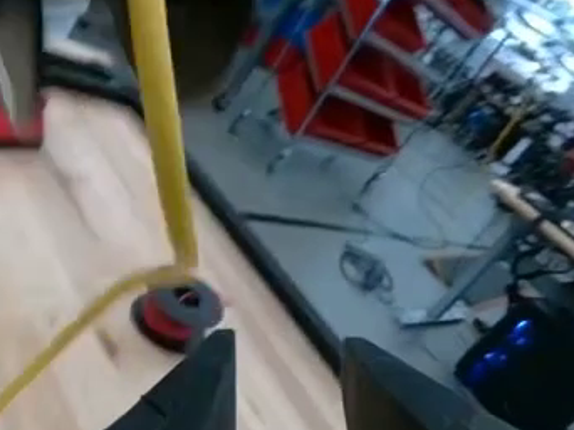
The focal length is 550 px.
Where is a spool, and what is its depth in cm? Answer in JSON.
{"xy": [177, 313], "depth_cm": 41.5}
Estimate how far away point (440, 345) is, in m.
2.61
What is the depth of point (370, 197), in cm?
388.2
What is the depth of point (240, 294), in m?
0.55
